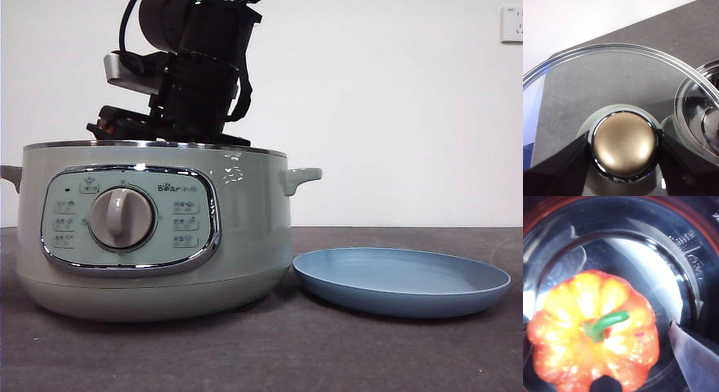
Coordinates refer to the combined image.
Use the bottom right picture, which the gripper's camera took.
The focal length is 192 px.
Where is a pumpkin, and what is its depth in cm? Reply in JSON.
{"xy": [593, 333], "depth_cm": 8.8}
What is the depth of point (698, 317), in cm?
15.3
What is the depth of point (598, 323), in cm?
8.5
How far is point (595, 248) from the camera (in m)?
0.164
